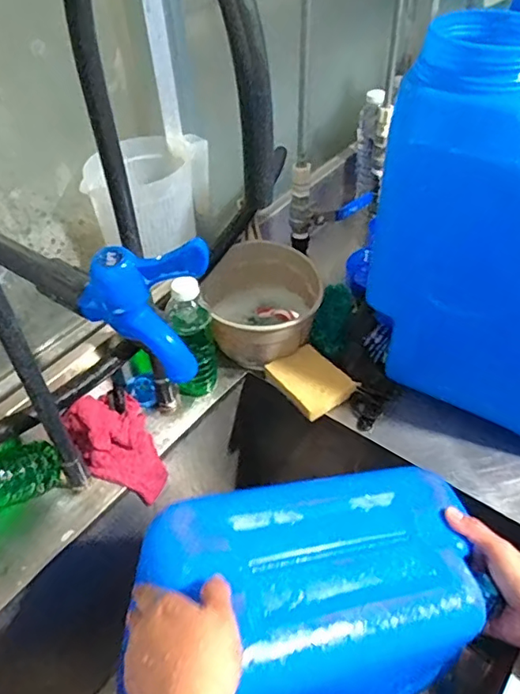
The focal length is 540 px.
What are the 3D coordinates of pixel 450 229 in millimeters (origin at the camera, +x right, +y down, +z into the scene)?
(185, -114, 536)

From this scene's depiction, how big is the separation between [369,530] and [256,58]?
397mm

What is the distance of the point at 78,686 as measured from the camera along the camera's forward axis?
2.988 feet

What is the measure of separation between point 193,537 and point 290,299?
45.0 cm

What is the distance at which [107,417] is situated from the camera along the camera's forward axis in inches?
26.57

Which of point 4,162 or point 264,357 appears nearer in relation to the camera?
point 4,162

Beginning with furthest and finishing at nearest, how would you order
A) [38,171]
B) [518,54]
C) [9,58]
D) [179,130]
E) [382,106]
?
[382,106] → [179,130] → [38,171] → [9,58] → [518,54]

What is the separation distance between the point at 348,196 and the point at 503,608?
2.484 ft

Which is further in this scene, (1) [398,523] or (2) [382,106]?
(2) [382,106]

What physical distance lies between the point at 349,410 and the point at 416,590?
0.270 meters

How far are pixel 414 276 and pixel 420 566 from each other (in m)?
0.291

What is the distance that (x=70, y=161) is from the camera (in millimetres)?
693

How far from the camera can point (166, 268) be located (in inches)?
11.61

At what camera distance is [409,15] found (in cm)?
116.4

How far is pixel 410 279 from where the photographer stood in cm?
59.6

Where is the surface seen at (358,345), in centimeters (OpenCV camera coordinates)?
(13.6, -0.3, 75.9)

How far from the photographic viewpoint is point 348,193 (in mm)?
1038

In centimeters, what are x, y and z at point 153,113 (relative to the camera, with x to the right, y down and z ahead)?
(-14.3, -31.4, 73.0)

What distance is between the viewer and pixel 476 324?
1.924 feet

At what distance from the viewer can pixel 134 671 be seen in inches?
13.56

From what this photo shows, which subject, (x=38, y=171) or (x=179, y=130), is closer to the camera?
(x=38, y=171)

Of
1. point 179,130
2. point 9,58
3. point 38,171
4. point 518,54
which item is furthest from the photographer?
point 179,130

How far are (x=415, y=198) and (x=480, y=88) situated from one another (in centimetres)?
10.9
